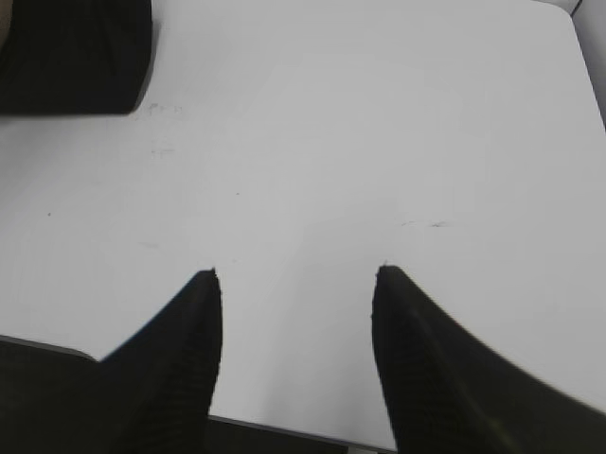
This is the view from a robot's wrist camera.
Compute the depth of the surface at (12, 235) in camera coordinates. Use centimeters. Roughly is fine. approx. 36cm
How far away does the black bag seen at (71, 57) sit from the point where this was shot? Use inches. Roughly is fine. approx. 15in
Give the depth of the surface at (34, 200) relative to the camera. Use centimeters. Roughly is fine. approx. 38cm
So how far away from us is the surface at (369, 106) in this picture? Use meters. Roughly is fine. approx. 0.45m
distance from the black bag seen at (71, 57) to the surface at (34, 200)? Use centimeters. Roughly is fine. approx. 12cm
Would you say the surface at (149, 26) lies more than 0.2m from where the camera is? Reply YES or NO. YES
